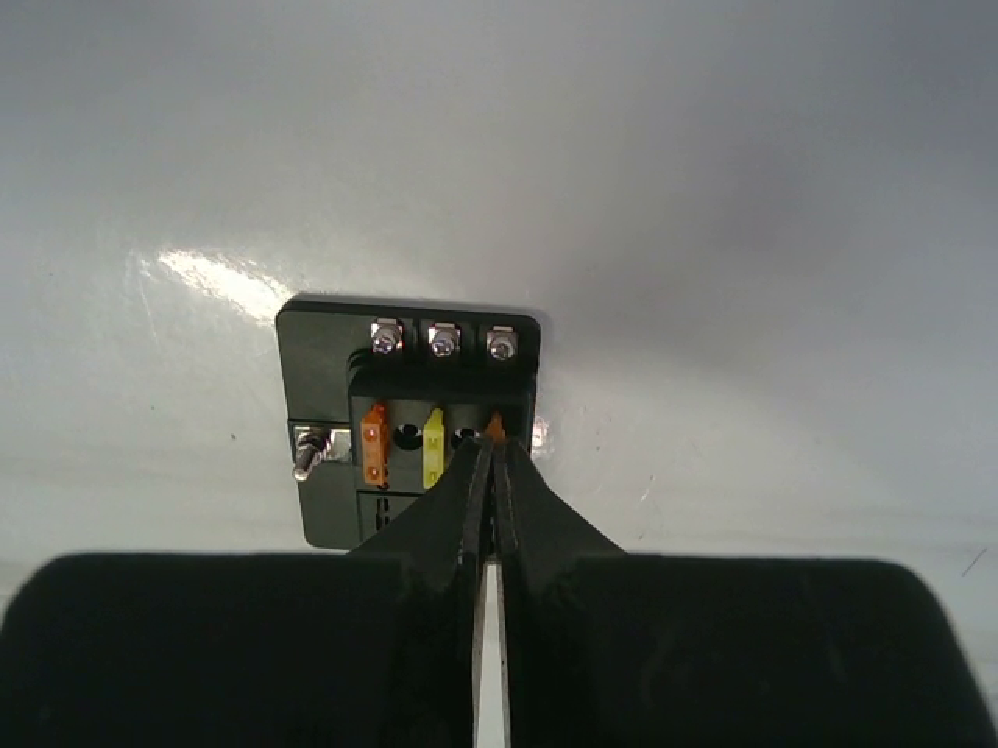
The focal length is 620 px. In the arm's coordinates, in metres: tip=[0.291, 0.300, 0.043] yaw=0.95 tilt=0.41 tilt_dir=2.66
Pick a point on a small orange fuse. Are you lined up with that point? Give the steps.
Small orange fuse: at (375, 444)
Going straight down, the gripper lands at: (483, 431)
Error right in the picture ≈ -0.027 m
Error up in the picture ≈ -0.001 m
Picture right, in the arm's axes = (cos(yaw), sin(yaw)) = (cos(0.95), sin(0.95)) = (0.582, 0.813)
Picture up, in the arm's axes = (-sin(yaw), cos(yaw)) = (-0.813, 0.582)
Move = error right × picture right + error up × picture up = -0.027 × (0.582, 0.813) + (-0.001) × (-0.813, 0.582) = (-0.015, -0.023) m
Target = tip + move = (0.291, 0.300) + (-0.015, -0.023) = (0.276, 0.277) m
Distance to move = √((-0.015)² + (-0.023)²) = 0.027 m
Lined up (within 0.02 m)? 0.027 ≥ 0.02, so no
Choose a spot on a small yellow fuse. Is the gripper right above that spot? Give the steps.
Small yellow fuse: at (432, 448)
Going straight down, the gripper lands at: (483, 431)
Error right in the picture ≈ -0.012 m
Error up in the picture ≈ -0.001 m
Picture right, in the arm's axes = (cos(yaw), sin(yaw)) = (cos(0.95), sin(0.95)) = (0.582, 0.813)
Picture up, in the arm's axes = (-sin(yaw), cos(yaw)) = (-0.813, 0.582)
Move = error right × picture right + error up × picture up = -0.012 × (0.582, 0.813) + (-0.001) × (-0.813, 0.582) = (-0.006, -0.010) m
Target = tip + move = (0.291, 0.300) + (-0.006, -0.010) = (0.285, 0.290) m
Distance to move = √((-0.006)² + (-0.010)²) = 0.012 m
Lined up (within 0.02 m)? 0.012 < 0.02, so yes
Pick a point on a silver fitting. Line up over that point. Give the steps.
Silver fitting: at (312, 452)
Going straight down, the gripper lands at: (483, 431)
Error right in the picture ≈ -0.050 m
Error up in the picture ≈ -0.015 m
Picture right, in the arm's axes = (cos(yaw), sin(yaw)) = (cos(0.95), sin(0.95)) = (0.582, 0.813)
Picture up, in the arm's axes = (-sin(yaw), cos(yaw)) = (-0.813, 0.582)
Move = error right × picture right + error up × picture up = -0.050 × (0.582, 0.813) + (-0.015) × (-0.813, 0.582) = (-0.017, -0.049) m
Target = tip + move = (0.291, 0.300) + (-0.017, -0.049) = (0.274, 0.251) m
Distance to move = √((-0.017)² + (-0.049)²) = 0.052 m
Lined up before moving (within 0.02 m)? 0.052 ≥ 0.02, so no
